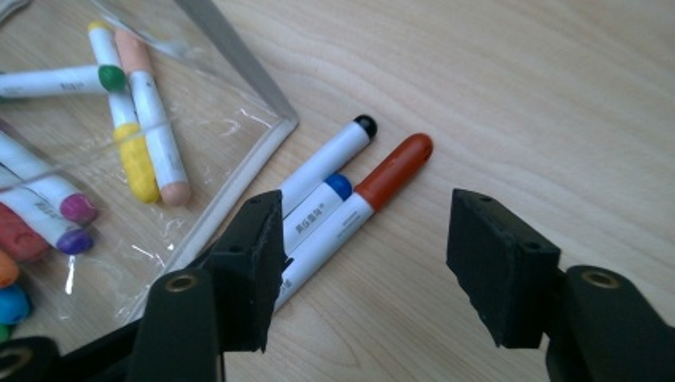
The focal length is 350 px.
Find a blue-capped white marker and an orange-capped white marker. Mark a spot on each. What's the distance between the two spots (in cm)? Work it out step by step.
Blue-capped white marker: at (331, 193), depth ≈ 17.2 cm
Orange-capped white marker: at (406, 159), depth ≈ 17.2 cm
Gap in the image plane ≈ 4.1 cm
Depth gap = 17.2 - 17.2 = 0.0 cm
Total distance = √(gap in the image plane² + depth gap²) = √(4.1² + 0.0²) = 4.1 cm
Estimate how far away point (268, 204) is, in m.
0.09
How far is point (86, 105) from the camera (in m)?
0.22
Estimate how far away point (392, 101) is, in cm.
19.8
